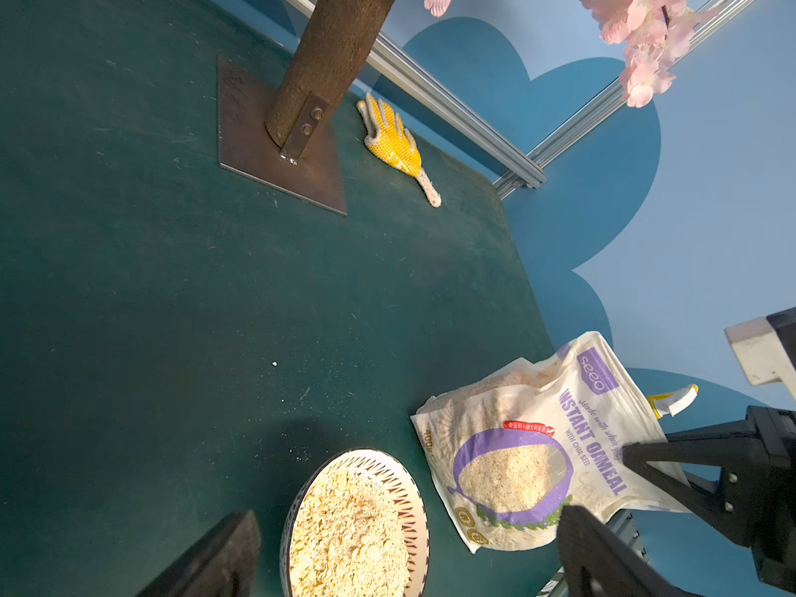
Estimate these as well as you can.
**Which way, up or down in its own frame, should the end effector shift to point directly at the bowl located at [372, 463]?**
Go down.

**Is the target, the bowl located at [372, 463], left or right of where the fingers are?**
Confirmed: left.

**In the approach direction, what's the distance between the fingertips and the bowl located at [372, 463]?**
12.0 cm in the pointing direction.

